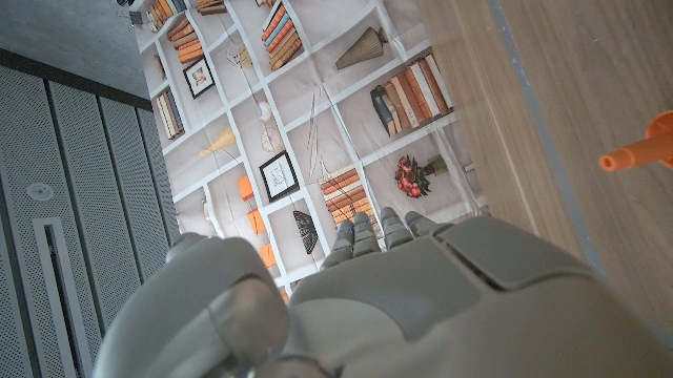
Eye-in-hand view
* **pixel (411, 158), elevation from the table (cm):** 12
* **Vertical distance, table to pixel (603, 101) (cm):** 0
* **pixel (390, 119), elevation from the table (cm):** 14
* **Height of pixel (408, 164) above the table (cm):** 13
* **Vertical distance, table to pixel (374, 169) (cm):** 21
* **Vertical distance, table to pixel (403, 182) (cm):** 16
